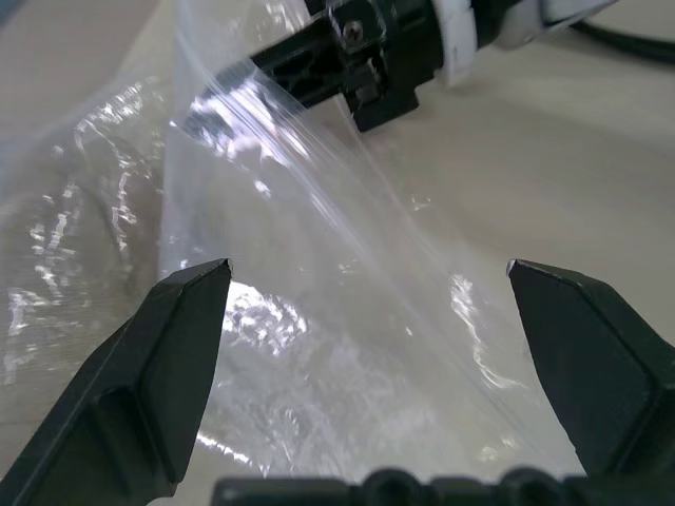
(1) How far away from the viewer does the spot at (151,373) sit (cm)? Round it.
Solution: 6 centimetres or so.
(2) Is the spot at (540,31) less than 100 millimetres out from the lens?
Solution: no
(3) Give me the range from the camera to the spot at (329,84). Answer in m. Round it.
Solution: Depth: 0.17 metres.
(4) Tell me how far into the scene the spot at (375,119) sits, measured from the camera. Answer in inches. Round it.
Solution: Roughly 8 inches.
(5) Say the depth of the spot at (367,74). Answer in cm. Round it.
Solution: It's 17 centimetres away.
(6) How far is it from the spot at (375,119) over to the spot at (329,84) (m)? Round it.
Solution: I get 0.03 metres.
